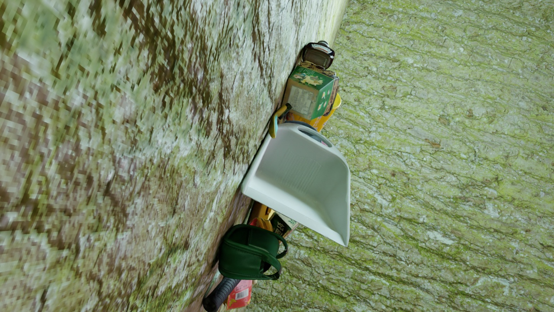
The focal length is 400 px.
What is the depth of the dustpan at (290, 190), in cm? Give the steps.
Edge pixels: (242, 181), (349, 236)
Real size ≈ 24.6 cm
Size in pixels = √((349 − 242)² + (236 − 181)²) = 120 px
Depth = focal length × real size ÷ size in pixels = 400 × 24.6 ÷ 120 = 82.0 cm
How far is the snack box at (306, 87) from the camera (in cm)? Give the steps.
Edge pixels: (319, 68), (300, 116)
Real size ≈ 12.2 cm
Size in pixels = √((319 − 300)² + (116 − 68)²) = 52 px
Depth = focal length × real size ÷ size in pixels = 400 × 12.2 ÷ 52 = 93.8 cm
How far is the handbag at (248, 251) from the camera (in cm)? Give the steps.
Edge pixels: (218, 250), (287, 250)
Real size ≈ 12.8 cm
Size in pixels = 287 − 218 = 69 px
Depth = focal length × real size ÷ size in pixels = 400 × 12.8 ÷ 69 = 74.2 cm
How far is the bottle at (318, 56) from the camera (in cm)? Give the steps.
Edge pixels: (302, 55), (334, 55)
Real size ≈ 8.6 cm
Size in pixels = 334 − 302 = 32 px
Depth = focal length × real size ÷ size in pixels = 400 × 8.6 ÷ 32 = 107.5 cm
